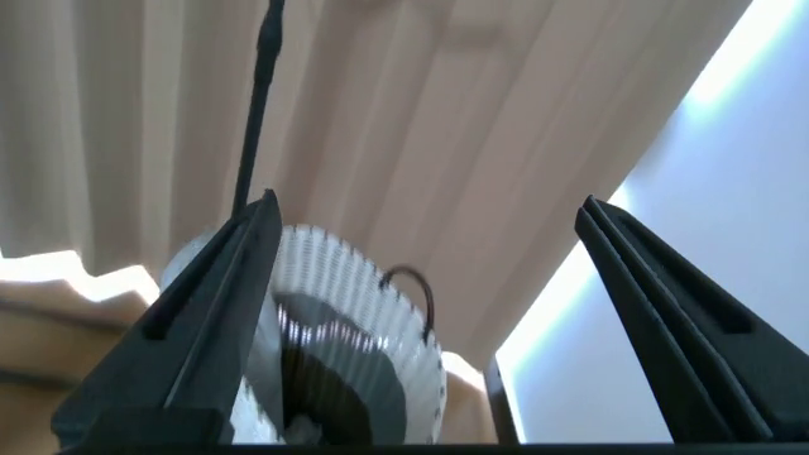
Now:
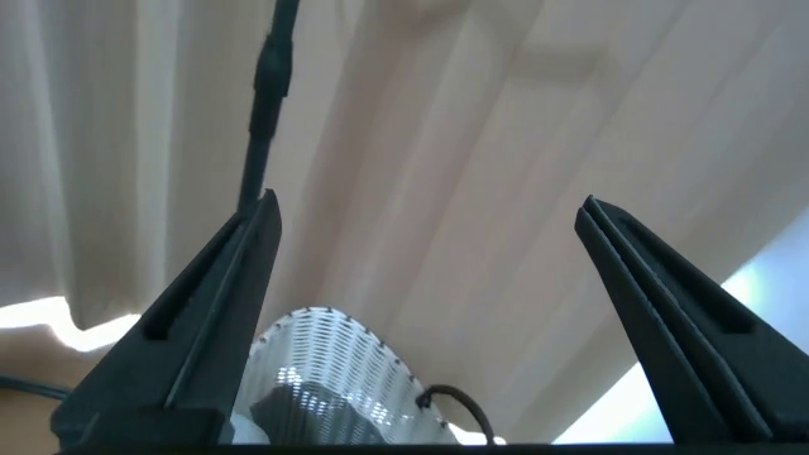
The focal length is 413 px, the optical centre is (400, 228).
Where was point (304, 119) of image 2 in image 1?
[284, 84]
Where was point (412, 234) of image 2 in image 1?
[374, 179]
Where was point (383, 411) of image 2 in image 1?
[355, 302]
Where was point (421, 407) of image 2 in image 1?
[382, 289]
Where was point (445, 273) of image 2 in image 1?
[403, 213]
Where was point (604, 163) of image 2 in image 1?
[517, 114]
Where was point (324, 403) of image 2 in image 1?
[309, 307]
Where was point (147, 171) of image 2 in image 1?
[157, 132]
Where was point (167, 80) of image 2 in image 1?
[176, 56]
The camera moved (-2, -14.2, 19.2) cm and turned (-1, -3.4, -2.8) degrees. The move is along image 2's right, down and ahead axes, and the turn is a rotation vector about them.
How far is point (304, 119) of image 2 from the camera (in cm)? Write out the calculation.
Match in image 1: (284, 84)
Lens distortion: small
With the camera's turn undone = (284, 84) rotated by (1, 3.4, 2.8) degrees = (317, 73)
Disparity in y = 73 - 119 = -46 px
Pixels from centre = 73 - 228 = -155 px
Depth = (focal length * move down - pixels from centre * move ahead) / disparity = (413 * (-14.2) - (-155) * 19.2) / (-46) = (-5864.6 - (-2976)) / (-46) = -2888.6 / (-46) = 62.8 cm
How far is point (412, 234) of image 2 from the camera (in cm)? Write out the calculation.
Match in image 1: (374, 179)
Lens distortion: small
With the camera's turn undone = (374, 179) rotated by (1, 3.4, 2.8) degrees = (401, 171)
Disparity in y = 171 - 234 = -63 px
Pixels from centre = 171 - 228 = -57 px
Depth = (focal length * move down - pixels from centre * move ahead) / disparity = (413 * (-14.2) - (-57) * 19.2) / (-63) = (-5864.6 - (-1094.4)) / (-63) = -4770.2 / (-63) = 75.7 cm
